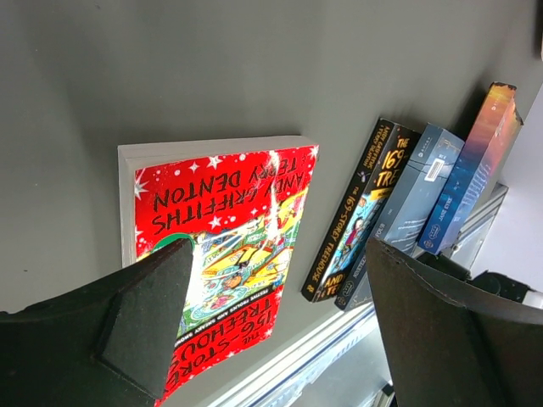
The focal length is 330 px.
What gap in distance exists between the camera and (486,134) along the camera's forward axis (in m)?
0.378

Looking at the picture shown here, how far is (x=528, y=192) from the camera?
27.72 inches

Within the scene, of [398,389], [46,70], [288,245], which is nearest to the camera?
[398,389]

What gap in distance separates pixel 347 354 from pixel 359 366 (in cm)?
10.9

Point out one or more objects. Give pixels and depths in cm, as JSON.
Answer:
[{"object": "red book", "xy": [221, 230], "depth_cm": 20.7}]

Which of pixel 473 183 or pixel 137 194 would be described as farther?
pixel 473 183

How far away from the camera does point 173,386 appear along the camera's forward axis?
0.251 m

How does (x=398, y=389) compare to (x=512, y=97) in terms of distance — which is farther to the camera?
(x=512, y=97)

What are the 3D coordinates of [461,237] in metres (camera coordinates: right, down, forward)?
(0.382, 0.069, 0.675)

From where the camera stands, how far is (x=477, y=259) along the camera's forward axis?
85.5 centimetres

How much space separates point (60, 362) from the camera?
61 millimetres

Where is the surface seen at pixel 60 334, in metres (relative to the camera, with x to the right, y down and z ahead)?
(-0.040, 0.024, 0.061)

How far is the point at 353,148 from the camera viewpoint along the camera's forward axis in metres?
0.295

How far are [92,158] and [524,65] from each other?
54.9cm

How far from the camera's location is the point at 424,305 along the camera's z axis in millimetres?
88

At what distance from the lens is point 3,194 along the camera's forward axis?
0.145 metres

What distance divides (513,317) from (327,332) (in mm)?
424

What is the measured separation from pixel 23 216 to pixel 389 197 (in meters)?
0.306
